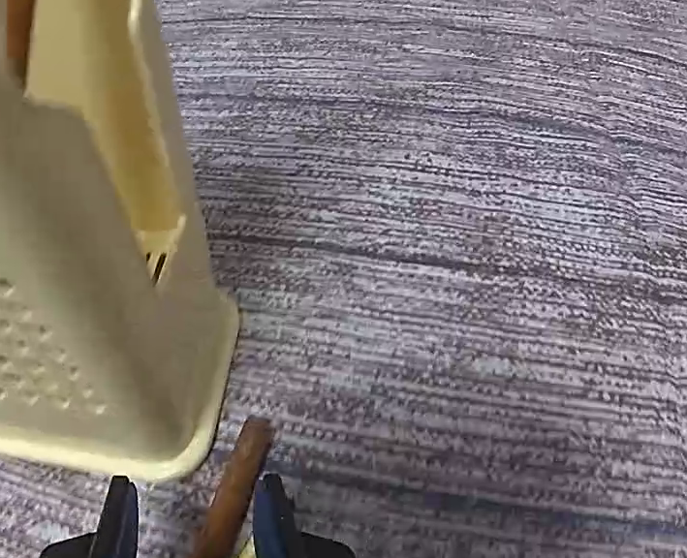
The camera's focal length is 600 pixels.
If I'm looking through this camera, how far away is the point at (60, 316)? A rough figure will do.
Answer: 9 cm
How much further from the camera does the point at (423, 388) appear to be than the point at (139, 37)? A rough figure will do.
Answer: 6 cm
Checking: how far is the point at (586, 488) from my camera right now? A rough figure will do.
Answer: 14 cm
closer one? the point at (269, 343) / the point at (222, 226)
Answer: the point at (269, 343)
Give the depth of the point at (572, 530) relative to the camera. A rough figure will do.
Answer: 13 cm
